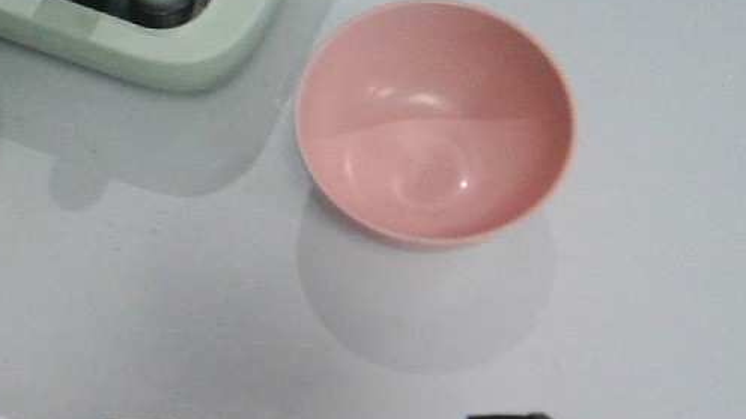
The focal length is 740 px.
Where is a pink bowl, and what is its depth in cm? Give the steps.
Location: (435, 114)
Opposite edges: (318, 184), (547, 59)
Span in the image = √((547 - 318)² + (184 - 59)²) = 261 px
Real span ≈ 13.2 cm
Depth = focal length × real span / span in the image = 740 × 13.2 / 261 = 37.4 cm
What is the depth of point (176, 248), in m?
0.390
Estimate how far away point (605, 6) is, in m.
0.445
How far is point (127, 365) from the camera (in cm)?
36.8
